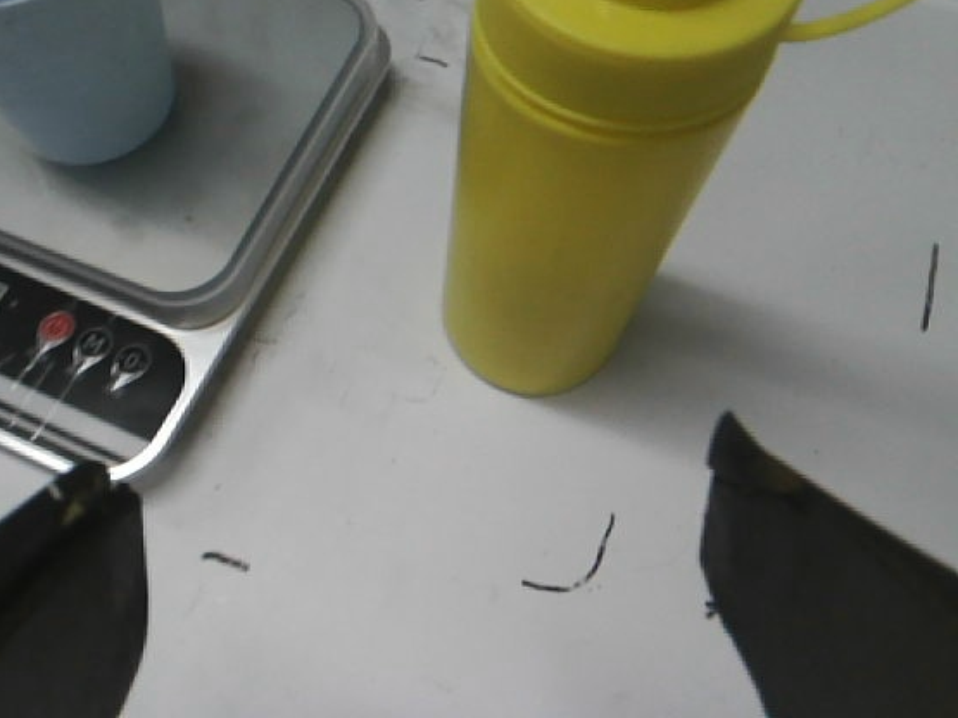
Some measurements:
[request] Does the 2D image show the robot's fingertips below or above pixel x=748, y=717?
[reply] Above.
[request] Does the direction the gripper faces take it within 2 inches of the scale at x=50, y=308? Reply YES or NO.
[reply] NO.
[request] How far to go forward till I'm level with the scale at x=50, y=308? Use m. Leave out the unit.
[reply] 0.16
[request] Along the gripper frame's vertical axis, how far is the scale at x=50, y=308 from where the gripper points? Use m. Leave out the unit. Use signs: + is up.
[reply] -0.04
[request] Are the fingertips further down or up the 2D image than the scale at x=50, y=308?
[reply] Down.
